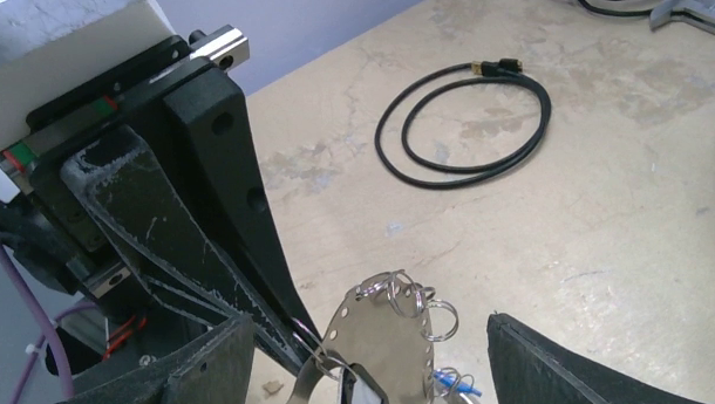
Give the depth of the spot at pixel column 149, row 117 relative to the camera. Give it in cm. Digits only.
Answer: 14.6
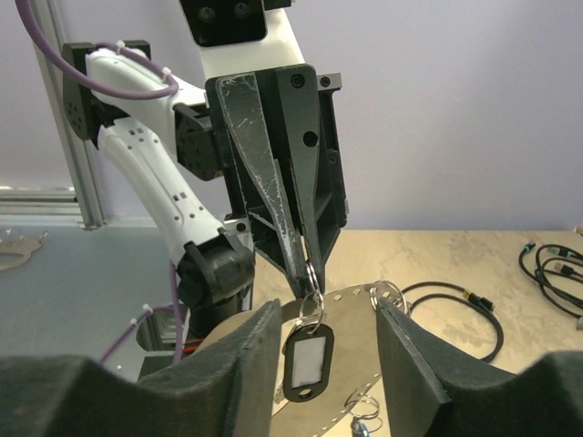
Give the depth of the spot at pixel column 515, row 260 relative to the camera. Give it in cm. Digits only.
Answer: 72.2
